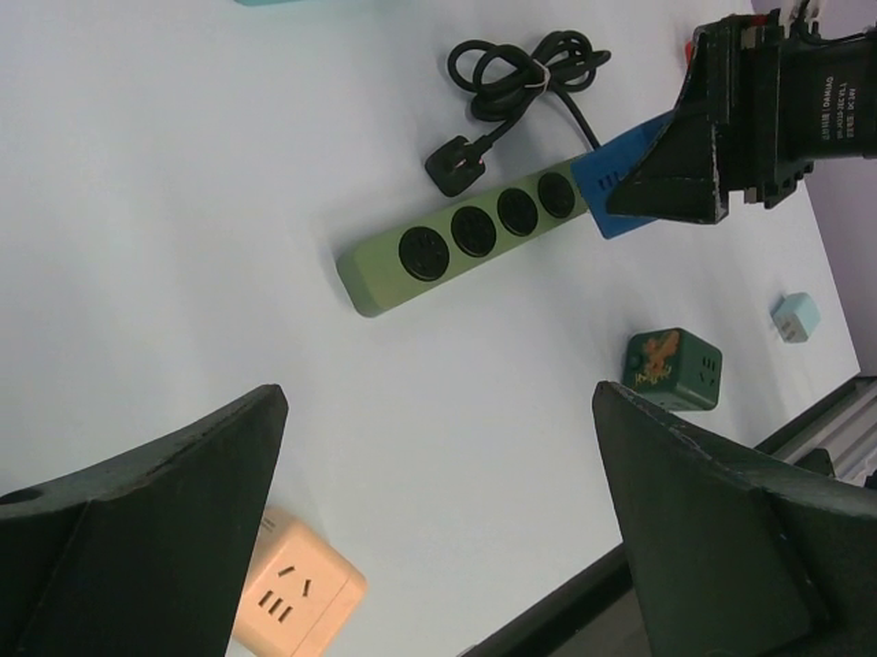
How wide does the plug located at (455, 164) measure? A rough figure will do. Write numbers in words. Forty-five millimetres.
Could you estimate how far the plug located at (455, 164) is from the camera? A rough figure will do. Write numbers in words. Three hundred eighty-six millimetres.
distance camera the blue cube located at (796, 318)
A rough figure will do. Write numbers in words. Five hundred ninety millimetres.
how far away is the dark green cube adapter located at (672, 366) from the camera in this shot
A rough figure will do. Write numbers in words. Four hundred thirty-one millimetres.
